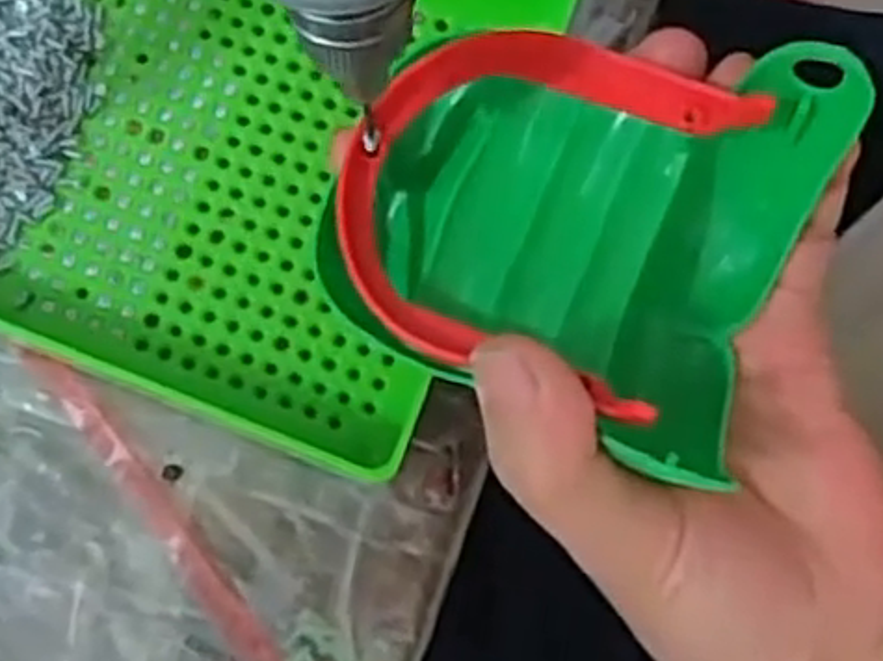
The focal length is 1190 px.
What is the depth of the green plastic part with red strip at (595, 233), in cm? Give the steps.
Opposite edges: (345, 148), (765, 303)
Actual size ≈ 9.6 cm
Size in the image = √((765 - 345)² + (303 - 148)²) = 448 px
Distance from the camera = focal length × actual size / size in the image = 1190 × 9.6 / 448 = 25.5 cm
